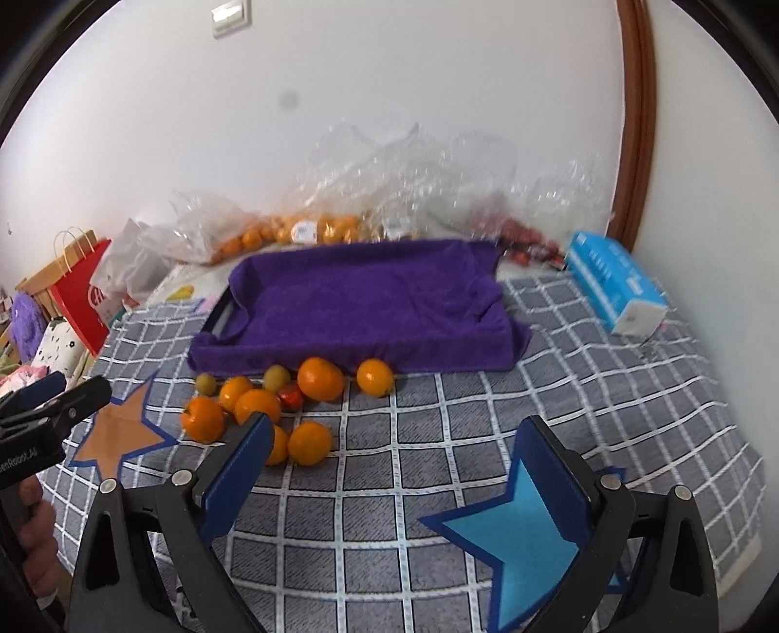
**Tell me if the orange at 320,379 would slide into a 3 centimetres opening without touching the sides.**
No

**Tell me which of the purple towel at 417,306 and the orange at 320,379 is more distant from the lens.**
The purple towel

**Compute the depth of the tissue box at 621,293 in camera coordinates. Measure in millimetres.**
269 millimetres

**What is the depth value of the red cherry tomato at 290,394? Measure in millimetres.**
244 millimetres

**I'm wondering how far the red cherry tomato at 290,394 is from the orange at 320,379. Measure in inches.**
1.2 inches

